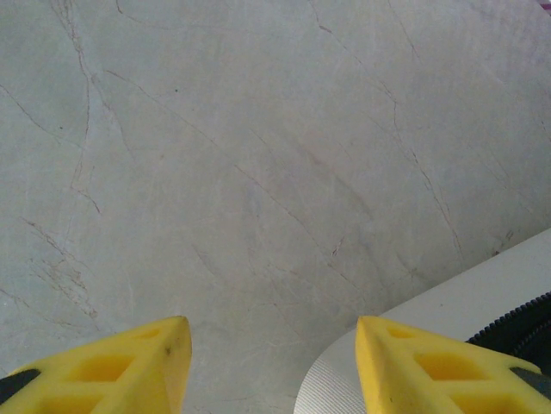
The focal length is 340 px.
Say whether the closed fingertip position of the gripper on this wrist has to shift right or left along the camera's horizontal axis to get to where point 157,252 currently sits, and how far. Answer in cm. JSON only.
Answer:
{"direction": "left", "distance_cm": 5.7}

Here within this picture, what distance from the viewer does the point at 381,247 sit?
20.0cm

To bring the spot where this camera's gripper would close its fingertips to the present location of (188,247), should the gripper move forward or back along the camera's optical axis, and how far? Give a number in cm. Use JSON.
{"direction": "forward", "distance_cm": 8.0}

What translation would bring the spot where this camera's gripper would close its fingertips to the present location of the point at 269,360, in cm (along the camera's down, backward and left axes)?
(4.4, -8.3, 0.1)

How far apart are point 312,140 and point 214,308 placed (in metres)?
0.108

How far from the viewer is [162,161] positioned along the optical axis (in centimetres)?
17.5

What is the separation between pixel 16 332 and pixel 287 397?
133 millimetres

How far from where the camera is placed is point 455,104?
0.747 feet

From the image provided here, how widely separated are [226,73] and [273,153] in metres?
0.052

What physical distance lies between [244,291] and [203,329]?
28 mm

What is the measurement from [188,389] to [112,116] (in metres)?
0.141

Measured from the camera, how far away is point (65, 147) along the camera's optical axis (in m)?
0.164

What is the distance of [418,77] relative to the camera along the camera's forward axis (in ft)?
0.732

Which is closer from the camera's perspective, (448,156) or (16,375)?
(16,375)

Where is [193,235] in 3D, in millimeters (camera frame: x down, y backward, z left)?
(14, -174, 40)

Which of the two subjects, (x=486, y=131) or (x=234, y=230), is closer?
(x=234, y=230)

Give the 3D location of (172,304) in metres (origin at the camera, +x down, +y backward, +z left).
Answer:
(0.048, -0.168, 0.049)

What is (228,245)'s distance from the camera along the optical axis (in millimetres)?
178

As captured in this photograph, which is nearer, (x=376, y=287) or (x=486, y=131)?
(x=376, y=287)

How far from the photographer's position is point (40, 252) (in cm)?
15.6

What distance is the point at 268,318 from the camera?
178 mm

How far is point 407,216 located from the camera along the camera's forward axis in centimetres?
20.7

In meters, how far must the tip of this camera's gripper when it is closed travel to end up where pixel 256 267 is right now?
0.088

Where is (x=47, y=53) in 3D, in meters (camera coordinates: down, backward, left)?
(-0.078, -0.168, 0.112)

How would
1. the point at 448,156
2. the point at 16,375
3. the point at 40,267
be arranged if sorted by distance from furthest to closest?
the point at 448,156, the point at 40,267, the point at 16,375

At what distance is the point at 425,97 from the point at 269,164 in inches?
4.68

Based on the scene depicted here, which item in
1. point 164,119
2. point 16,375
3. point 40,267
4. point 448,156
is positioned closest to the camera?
point 16,375
